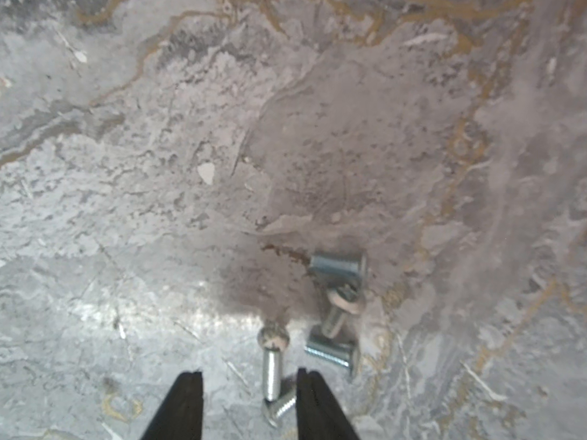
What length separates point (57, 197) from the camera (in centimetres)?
10.6

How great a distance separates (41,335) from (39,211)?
43 millimetres

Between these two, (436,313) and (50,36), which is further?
(436,313)

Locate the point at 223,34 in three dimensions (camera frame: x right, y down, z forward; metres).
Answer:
(-0.019, -0.047, 0.093)

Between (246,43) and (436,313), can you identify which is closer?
(246,43)

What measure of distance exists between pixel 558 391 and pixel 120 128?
0.155m

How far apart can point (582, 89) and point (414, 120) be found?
0.139ft

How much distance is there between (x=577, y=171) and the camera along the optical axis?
0.107 meters

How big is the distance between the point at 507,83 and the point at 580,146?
2.6 centimetres

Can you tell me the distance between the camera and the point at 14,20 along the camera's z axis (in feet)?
0.295

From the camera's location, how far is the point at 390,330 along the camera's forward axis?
0.397ft

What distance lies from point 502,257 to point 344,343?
5.3 cm

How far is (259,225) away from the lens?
11.0 cm

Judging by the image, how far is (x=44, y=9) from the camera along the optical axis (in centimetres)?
8.9

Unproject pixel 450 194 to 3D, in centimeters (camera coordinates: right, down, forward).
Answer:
(4.4, -0.7, 10.8)

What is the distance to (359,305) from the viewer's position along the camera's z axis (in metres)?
0.116

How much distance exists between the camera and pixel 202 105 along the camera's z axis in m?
0.099

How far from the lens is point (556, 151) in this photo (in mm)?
105

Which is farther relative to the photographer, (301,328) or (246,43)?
(301,328)

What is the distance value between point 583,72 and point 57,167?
148mm

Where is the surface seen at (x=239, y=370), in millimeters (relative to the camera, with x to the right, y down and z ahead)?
(-19, 47, 125)
